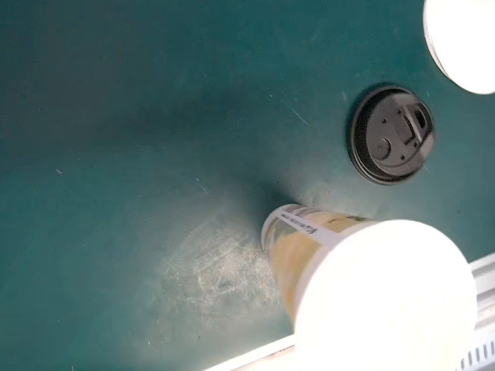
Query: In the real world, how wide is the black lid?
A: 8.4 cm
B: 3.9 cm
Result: A
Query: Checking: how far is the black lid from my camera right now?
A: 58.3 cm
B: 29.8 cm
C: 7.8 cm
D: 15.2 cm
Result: B
